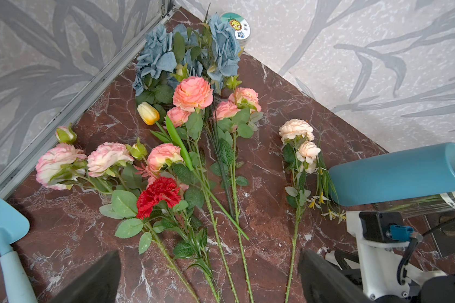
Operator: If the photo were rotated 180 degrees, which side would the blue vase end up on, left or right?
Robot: left
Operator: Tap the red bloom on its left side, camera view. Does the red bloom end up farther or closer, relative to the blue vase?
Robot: closer
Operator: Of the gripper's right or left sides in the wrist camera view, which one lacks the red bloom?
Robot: right
